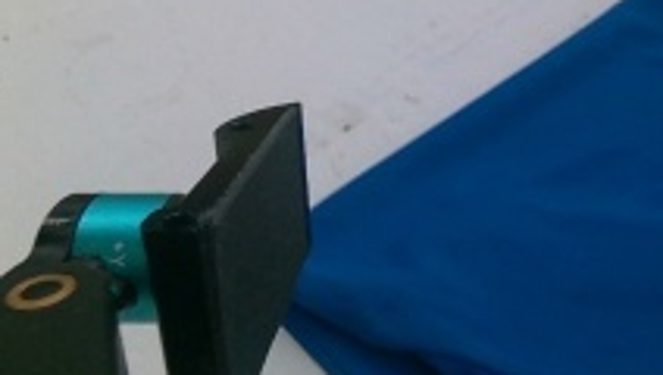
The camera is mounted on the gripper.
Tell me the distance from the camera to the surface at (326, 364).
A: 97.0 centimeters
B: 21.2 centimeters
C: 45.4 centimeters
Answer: B
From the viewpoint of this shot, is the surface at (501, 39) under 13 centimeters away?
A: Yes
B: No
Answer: B
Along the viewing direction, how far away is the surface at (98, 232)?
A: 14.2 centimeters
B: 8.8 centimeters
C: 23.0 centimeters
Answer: B
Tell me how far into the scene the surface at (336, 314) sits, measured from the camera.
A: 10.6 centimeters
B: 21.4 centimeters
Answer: B
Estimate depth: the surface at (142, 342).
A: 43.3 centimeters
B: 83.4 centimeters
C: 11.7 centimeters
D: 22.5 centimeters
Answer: D
